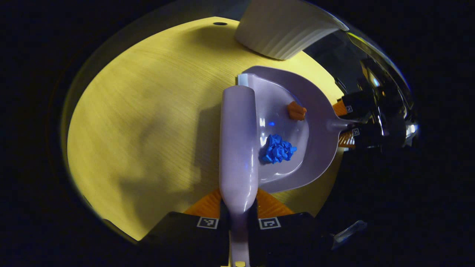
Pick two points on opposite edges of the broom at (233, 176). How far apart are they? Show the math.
True span ≈ 3.6 cm
Opposite edges: (219, 176), (258, 176)
Span in pixels = 258 − 219 = 39 px
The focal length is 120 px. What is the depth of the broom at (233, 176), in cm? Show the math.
Distance = focal length × true span / span in pixels = 120 × 3.6 / 39 = 11.1 cm
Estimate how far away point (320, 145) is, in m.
0.194
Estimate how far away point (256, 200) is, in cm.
9.8
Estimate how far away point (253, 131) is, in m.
0.116
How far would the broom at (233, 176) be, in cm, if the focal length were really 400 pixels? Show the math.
Distance = focal length × true span / span in pixels = 400 × 3.6 / 39 = 36.9 cm
